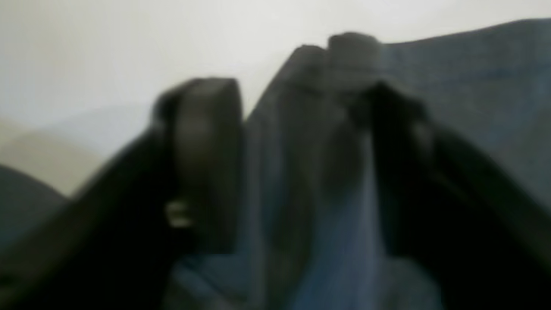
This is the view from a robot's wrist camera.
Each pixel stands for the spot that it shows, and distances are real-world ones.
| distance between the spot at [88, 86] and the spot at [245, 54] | 2.1 inches |
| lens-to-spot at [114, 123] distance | 5.5 inches |
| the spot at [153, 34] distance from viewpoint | 5.6 inches |
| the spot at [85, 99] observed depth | 5.5 inches |
